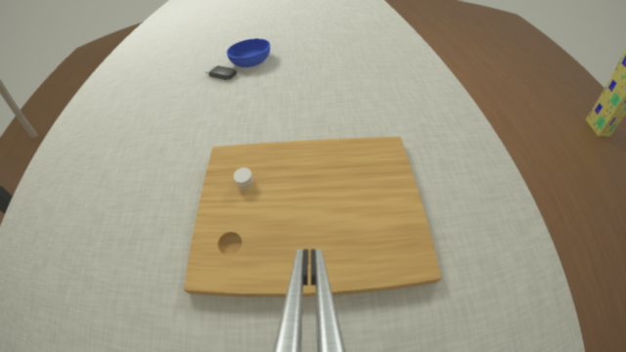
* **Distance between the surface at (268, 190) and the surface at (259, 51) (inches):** 8.7 inches
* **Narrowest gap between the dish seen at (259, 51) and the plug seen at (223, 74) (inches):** 0.3 inches
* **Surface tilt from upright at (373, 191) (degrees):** 90°
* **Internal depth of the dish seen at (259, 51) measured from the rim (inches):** 0.6 inches
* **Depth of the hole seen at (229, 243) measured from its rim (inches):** 0.2 inches
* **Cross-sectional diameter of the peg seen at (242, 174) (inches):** 0.5 inches
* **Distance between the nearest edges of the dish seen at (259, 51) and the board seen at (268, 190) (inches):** 5.2 inches
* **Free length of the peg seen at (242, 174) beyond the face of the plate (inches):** 0.3 inches
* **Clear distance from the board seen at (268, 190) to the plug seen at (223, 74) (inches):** 4.4 inches
